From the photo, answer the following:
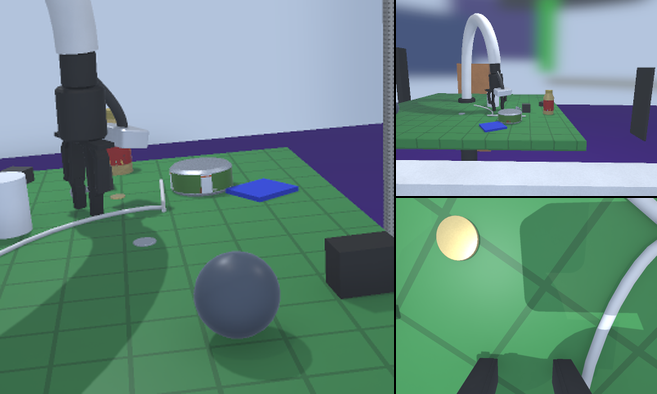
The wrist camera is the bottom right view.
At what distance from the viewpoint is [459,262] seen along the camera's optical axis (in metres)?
0.077

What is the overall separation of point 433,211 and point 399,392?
4.25 inches

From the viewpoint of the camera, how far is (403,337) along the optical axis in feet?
0.288

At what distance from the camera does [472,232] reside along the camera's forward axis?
7.2cm

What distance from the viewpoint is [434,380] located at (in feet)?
0.302

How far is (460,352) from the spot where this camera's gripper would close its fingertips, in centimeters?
3.8

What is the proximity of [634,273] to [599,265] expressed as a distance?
15 millimetres

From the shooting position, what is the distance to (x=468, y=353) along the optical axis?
87 mm

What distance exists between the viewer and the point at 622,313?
3.02 inches

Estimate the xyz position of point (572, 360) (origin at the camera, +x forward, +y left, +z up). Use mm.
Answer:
(83, -25, -35)

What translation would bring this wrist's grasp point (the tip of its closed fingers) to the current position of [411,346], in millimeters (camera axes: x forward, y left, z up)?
(6, 65, 11)

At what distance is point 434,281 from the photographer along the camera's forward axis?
0.263 feet

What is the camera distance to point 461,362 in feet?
0.290

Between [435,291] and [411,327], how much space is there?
0.087 feet

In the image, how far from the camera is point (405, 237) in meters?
0.077

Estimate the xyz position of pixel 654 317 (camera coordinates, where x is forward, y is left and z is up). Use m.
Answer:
(0.076, -0.063, -0.011)

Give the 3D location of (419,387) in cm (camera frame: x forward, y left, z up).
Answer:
(9.4, 6.5, -5.6)

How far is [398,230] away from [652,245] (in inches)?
4.66
